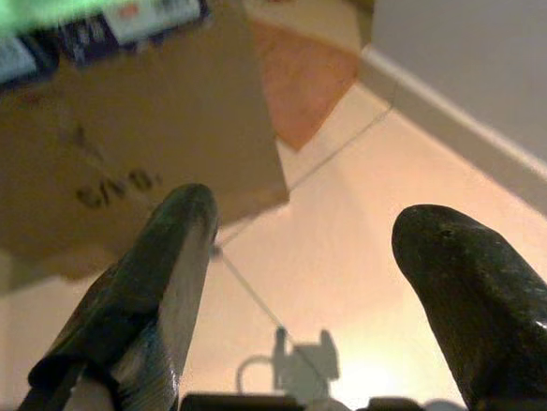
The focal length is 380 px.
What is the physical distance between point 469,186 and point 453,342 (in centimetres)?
78.9

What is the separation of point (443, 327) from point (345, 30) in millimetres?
1045

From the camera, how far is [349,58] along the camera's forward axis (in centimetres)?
93.5

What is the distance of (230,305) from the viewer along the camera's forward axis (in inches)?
28.61

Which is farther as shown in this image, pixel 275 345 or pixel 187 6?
pixel 275 345

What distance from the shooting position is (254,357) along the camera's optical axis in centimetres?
68.1

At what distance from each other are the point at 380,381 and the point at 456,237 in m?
0.646

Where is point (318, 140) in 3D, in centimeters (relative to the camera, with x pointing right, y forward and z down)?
(10.4, 86.7, -14.9)

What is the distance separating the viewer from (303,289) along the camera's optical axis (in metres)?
0.728

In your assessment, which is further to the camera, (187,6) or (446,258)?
(187,6)

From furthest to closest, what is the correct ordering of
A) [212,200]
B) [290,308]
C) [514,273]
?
[290,308] > [212,200] > [514,273]

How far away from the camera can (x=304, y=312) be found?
710 mm

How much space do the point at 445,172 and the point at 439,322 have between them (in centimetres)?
78.8

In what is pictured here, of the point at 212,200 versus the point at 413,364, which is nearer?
the point at 212,200

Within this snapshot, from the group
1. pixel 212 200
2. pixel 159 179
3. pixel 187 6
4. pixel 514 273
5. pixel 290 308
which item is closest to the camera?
pixel 514 273

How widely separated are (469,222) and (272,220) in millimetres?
712

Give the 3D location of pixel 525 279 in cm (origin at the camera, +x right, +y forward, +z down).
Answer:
(4.3, 6.3, 1.2)

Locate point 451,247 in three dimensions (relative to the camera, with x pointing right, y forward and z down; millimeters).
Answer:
(35, 74, 8)

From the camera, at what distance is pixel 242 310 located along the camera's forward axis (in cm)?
72.1

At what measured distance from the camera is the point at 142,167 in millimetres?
476

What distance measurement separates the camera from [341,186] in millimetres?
807

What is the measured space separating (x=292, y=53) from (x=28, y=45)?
79.5 cm

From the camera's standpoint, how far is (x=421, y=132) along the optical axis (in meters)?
0.842
